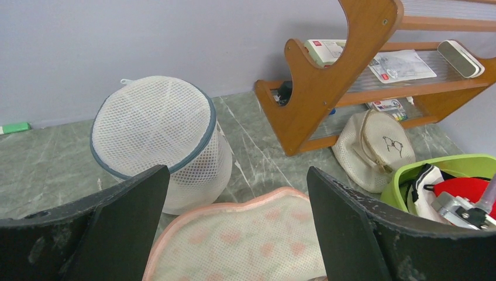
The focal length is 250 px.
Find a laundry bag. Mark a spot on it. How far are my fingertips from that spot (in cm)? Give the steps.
Where the fingertips would meet: at (236, 171), depth ≈ 14.9 cm
Laundry bag: at (155, 128), depth ≈ 33.1 cm
Ahead = object depth − fingertip depth = 33.1 − 14.9 = 18.2 cm
Right of the fingertips ≈ -11.4 cm
Down from the fingertips ≈ -3.5 cm
Total distance = √(ahead² + right² + down²) = √(18.2² + (-11.4)² + (-3.5)²) = 21.8 cm
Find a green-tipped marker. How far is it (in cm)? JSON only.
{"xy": [19, 127], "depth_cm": 39.0}
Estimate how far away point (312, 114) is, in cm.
40.9
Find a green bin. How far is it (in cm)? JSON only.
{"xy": [465, 165], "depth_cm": 54.6}
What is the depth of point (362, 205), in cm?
8.8
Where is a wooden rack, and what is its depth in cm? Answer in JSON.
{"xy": [326, 91], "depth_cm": 37.2}
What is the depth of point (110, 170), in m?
0.290
